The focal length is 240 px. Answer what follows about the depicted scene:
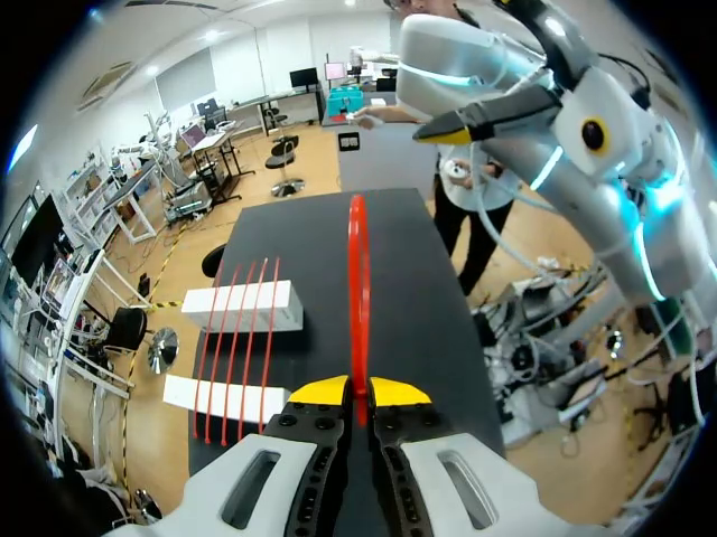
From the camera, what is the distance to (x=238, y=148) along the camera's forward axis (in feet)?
11.618

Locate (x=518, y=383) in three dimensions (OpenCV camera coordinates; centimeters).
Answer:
(78.9, 54.7, 93.9)

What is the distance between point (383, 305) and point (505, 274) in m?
1.406

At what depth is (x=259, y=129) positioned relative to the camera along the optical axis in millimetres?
3884

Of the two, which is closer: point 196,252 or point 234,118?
point 196,252

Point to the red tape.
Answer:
[356, 279]

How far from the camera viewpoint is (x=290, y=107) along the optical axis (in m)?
3.550

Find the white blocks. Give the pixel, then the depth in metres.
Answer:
(235,303), 0.436 metres

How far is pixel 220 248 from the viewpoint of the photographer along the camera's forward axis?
2.734 feet

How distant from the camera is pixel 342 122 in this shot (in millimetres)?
1454

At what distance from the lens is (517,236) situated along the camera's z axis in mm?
1772

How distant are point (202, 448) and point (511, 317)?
139.4 cm

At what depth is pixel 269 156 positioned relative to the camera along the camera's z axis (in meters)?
3.064

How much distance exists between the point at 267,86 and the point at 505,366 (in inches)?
220.29

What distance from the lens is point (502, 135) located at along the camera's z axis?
150mm

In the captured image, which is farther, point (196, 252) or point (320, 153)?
point (320, 153)

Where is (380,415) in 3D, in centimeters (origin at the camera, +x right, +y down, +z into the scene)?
(0.5, 4.7, 7.0)

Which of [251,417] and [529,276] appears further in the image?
[529,276]

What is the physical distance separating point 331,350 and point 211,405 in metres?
0.276
